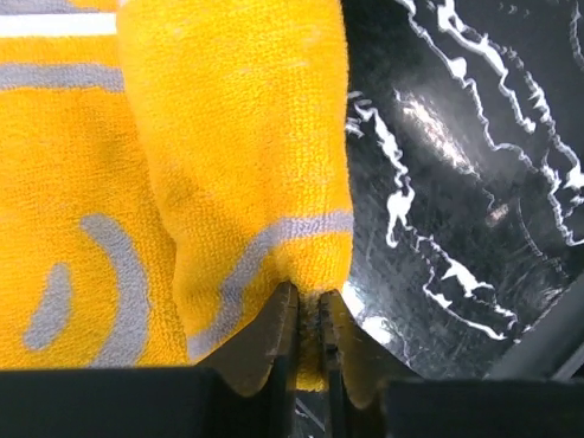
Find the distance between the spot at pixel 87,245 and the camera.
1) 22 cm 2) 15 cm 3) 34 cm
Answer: 2
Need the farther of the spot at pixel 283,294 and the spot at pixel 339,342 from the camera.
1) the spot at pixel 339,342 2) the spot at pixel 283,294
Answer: 2
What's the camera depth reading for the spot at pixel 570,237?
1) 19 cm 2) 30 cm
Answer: 1
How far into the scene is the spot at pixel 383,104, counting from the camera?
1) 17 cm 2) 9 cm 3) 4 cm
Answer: 1
